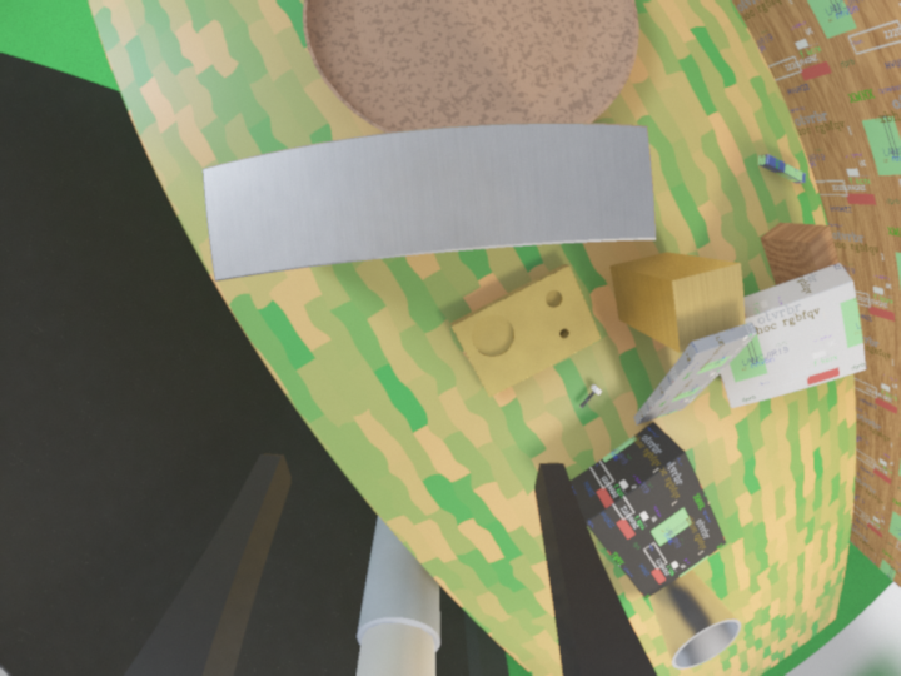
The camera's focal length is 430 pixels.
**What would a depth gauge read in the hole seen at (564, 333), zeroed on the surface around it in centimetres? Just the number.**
1.0

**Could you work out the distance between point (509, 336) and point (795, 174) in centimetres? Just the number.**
30.3

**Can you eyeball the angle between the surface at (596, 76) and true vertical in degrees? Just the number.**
72

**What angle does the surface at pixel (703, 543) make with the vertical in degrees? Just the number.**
90

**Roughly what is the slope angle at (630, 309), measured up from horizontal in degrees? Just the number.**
90

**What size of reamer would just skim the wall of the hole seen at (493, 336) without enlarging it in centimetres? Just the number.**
3.1

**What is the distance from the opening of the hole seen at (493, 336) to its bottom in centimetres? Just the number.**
0.4

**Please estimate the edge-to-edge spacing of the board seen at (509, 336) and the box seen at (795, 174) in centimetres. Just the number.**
21.0

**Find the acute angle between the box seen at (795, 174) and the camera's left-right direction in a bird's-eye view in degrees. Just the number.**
9

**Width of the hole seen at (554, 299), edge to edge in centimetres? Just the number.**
1.3

